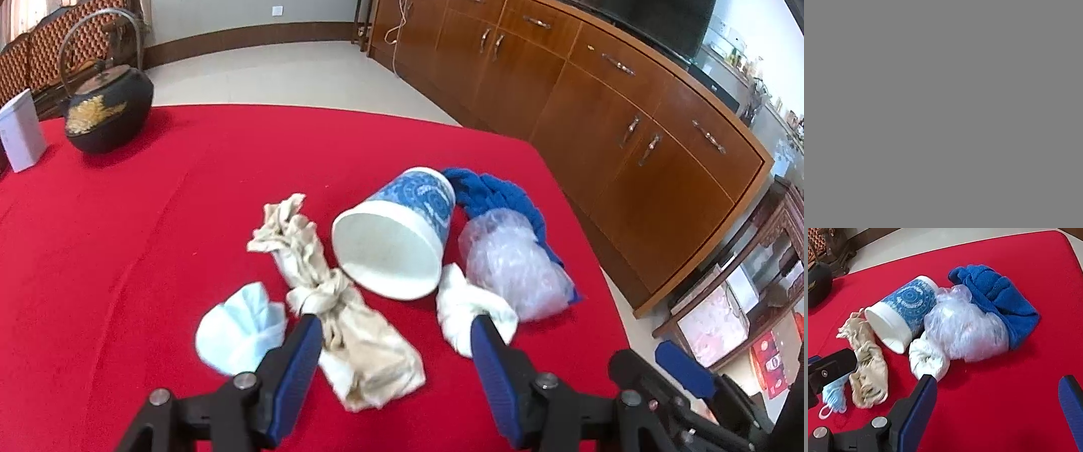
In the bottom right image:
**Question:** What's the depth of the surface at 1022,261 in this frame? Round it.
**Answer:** 0.31 m

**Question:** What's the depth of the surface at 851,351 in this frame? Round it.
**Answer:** 0.17 m

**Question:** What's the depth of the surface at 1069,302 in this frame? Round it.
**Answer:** 0.23 m

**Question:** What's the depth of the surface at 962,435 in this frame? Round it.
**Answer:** 0.18 m

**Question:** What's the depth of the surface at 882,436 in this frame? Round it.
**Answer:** 0.08 m

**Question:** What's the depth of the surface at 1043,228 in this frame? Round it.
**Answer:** 1.34 m

